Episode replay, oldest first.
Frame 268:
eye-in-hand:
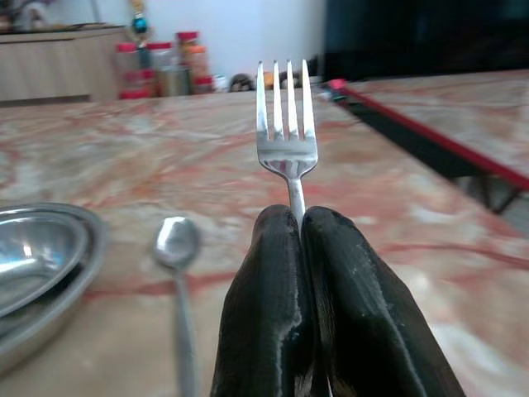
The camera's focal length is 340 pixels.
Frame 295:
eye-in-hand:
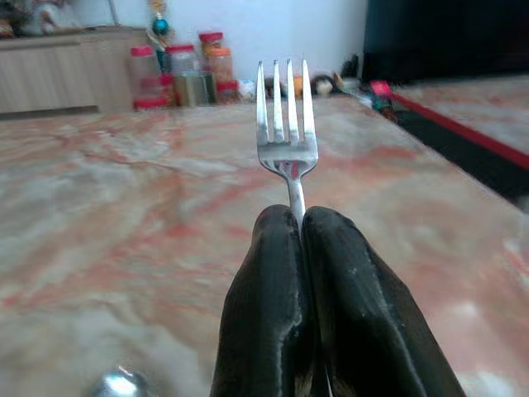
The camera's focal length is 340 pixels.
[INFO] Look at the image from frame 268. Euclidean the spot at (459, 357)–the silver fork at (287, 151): 16.7 cm
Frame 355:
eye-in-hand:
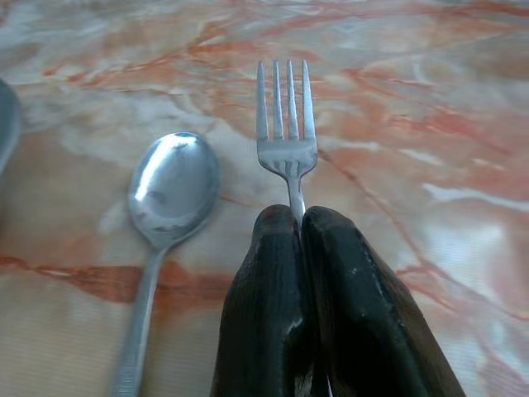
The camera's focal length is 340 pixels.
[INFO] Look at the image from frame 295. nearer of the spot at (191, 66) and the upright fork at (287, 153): The upright fork at (287, 153)
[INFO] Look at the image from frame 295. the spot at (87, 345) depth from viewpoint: 20.9 cm
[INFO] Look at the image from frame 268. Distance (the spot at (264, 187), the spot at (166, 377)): 24.3 cm
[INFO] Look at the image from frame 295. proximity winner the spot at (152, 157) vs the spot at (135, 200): The spot at (135, 200)
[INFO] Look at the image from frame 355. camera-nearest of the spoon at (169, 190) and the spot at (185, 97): The spoon at (169, 190)
